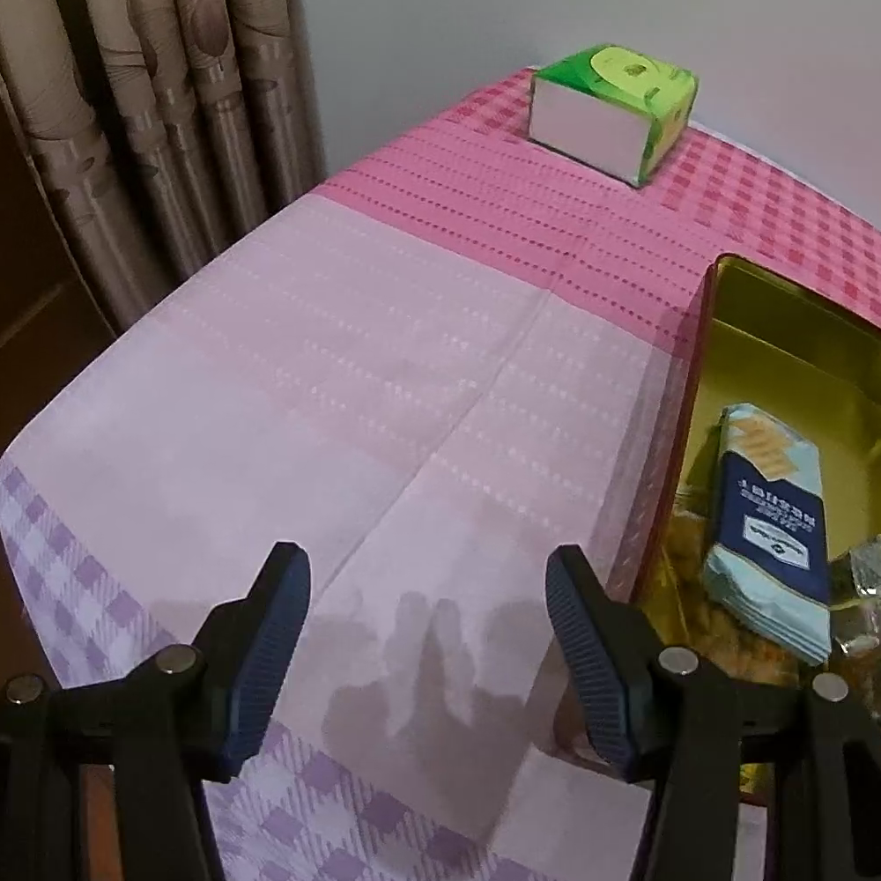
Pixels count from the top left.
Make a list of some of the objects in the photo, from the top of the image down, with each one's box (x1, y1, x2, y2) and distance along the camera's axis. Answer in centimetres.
- green tissue box: [529, 45, 699, 188], 30.9 cm
- blue biscuit packet: [701, 403, 831, 665], 14.9 cm

